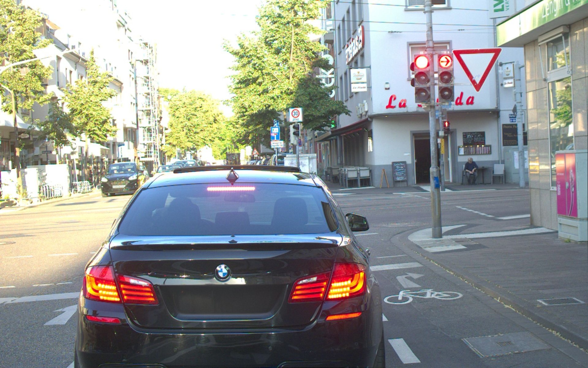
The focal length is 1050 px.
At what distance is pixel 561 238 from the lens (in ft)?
54.6

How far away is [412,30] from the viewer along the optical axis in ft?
153

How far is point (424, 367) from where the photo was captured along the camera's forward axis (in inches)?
303

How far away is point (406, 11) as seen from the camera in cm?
4672

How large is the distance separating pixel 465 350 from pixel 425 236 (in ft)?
34.3

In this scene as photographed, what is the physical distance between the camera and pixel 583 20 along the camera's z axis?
15.4m

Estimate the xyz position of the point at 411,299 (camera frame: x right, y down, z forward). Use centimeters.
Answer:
(125, 124, 1099)

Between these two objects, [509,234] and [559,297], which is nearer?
[559,297]

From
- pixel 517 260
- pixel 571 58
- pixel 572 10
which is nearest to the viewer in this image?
pixel 517 260

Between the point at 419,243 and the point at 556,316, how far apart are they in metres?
8.51

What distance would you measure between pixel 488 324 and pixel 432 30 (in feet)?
127

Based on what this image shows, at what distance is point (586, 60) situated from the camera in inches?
629

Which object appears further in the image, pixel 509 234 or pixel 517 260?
pixel 509 234

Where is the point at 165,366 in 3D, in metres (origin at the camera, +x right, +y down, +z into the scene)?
(-0.66, 0.96, 5.46)

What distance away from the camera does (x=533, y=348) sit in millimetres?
8042

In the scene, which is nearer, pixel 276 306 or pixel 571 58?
pixel 276 306

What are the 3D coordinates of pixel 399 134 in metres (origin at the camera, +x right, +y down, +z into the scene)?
(4.80, -2.04, 46.75)

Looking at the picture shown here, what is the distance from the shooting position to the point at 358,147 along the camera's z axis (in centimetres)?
6050

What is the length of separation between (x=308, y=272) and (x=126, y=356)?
41.9 inches

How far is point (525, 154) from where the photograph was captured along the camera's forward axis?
153 feet

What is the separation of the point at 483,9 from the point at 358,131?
13810 mm

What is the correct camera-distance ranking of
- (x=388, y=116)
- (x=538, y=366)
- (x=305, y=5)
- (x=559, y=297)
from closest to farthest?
(x=538, y=366) < (x=559, y=297) < (x=388, y=116) < (x=305, y=5)

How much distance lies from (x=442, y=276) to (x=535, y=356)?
506 centimetres
